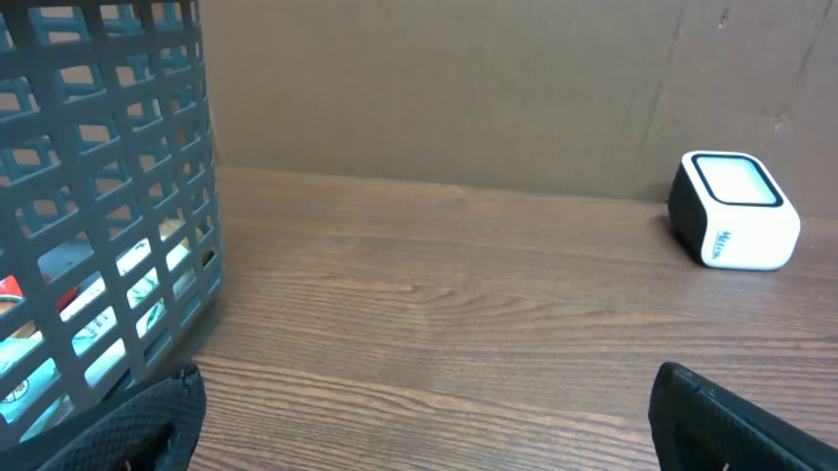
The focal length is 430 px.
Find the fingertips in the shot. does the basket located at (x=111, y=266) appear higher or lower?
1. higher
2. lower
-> 1.
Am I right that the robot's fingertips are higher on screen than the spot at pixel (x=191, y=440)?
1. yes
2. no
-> 1.
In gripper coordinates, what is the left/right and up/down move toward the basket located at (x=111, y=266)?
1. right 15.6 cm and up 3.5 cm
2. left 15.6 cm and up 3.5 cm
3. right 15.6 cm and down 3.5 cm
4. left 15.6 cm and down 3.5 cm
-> 4.
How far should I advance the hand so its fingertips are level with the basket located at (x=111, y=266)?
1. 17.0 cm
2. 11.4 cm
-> 2.
